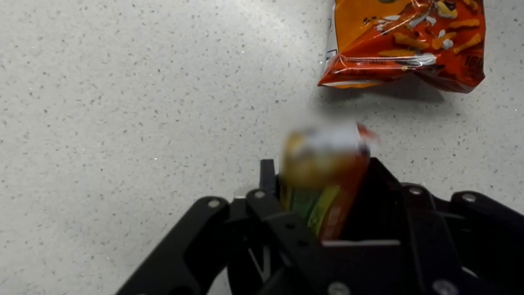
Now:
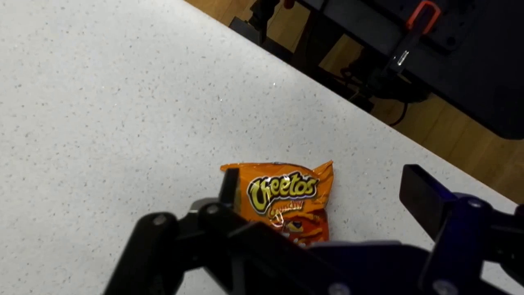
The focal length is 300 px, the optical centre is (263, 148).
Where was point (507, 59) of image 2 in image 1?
out of view
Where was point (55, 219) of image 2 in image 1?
[87, 16]
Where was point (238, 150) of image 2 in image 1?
out of view
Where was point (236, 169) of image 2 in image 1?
on the gripper
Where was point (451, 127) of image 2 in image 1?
hidden
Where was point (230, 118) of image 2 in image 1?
out of view
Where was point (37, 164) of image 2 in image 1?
out of view
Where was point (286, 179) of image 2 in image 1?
out of view
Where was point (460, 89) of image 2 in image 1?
out of view
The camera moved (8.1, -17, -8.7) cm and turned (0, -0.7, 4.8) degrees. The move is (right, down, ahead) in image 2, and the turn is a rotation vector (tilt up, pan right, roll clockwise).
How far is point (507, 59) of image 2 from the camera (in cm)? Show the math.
Same point in image 1: out of view, so can't triangulate
Depth ≈ 39.9 cm
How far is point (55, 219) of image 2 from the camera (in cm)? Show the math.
Same point in image 1: (87, 16)
Lens distortion: small
Without the rotation = (87, 16) rotated by (0, 0.7, -4.8) degrees = (82, 32)
Shift in y = 32 - 219 = -187 px
Pixels from centre = 32 - 148 = -116 px
Depth = (focal length * move down - pixels from centre * move ahead) / shift = (300 * (-17) - (-116) * (-8.7)) / (-187) = (-5100 - 1009.2) / (-187) = -6109.2 / (-187) = 32.7 cm
